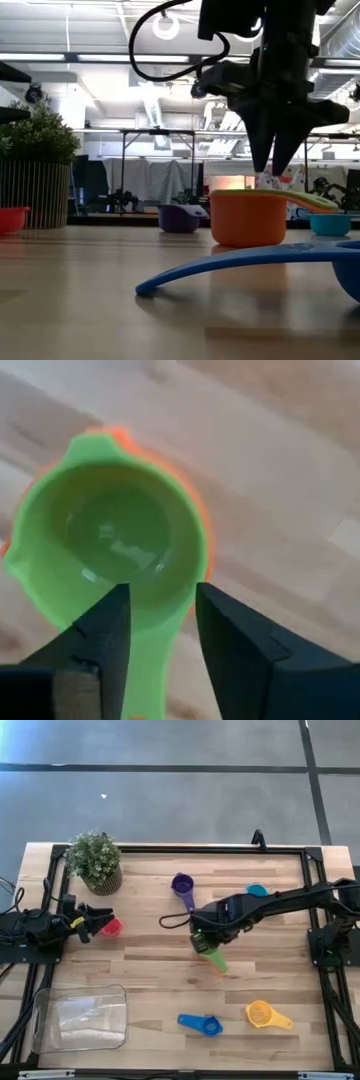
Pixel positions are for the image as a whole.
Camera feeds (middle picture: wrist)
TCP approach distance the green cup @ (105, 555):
7.5 cm
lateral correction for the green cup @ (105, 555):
2.9 cm to the left
